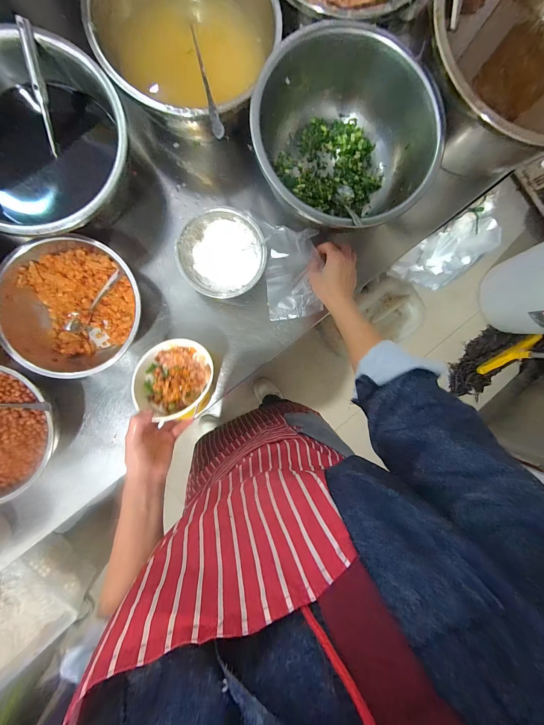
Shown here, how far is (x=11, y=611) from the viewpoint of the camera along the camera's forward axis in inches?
31.62

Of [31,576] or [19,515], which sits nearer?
[19,515]

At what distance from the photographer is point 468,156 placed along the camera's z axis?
499 mm

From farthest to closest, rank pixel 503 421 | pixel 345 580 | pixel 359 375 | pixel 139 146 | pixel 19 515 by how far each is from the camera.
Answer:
pixel 503 421, pixel 139 146, pixel 19 515, pixel 359 375, pixel 345 580

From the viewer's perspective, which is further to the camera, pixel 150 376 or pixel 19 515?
pixel 19 515

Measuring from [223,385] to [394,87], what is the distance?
56.4 cm

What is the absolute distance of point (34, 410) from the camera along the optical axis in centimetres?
42.8

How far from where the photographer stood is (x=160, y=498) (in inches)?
15.00

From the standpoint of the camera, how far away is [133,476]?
35.9cm

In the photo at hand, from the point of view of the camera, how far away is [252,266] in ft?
1.593

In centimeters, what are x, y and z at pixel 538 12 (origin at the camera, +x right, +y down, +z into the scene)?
(46.4, -60.9, 46.8)

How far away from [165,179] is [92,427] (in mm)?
534

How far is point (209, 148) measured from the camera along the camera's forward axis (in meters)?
0.516

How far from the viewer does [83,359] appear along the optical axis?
1.553ft

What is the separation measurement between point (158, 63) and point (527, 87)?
69.9 centimetres

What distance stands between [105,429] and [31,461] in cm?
10.8

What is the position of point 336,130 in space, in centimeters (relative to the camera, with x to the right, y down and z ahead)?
(12.1, -43.6, 50.5)

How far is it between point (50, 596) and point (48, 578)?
62mm

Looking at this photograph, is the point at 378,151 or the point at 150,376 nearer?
the point at 150,376

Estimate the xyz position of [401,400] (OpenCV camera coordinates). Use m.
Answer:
(0.148, 0.044, 0.307)

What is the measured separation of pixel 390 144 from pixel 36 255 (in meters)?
0.633

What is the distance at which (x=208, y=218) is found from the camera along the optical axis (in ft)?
1.500

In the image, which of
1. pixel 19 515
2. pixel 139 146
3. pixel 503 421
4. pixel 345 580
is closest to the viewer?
pixel 345 580
